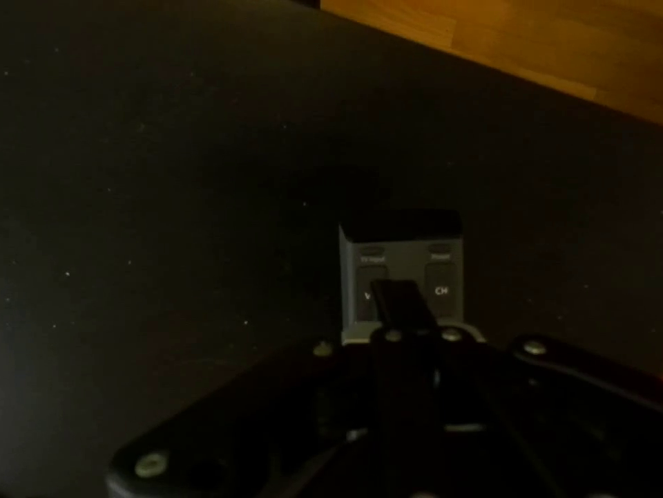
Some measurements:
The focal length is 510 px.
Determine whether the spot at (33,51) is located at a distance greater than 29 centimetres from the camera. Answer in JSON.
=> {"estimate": false}
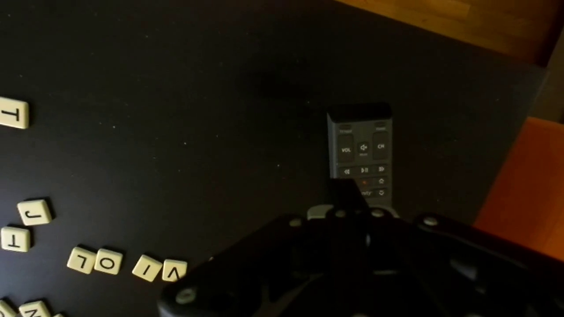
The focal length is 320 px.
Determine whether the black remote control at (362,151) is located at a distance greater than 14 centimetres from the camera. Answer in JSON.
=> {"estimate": true}
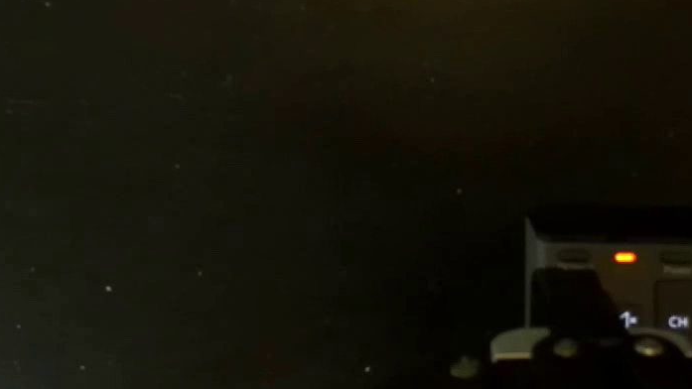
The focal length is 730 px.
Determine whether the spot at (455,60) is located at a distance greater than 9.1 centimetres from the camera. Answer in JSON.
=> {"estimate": true}
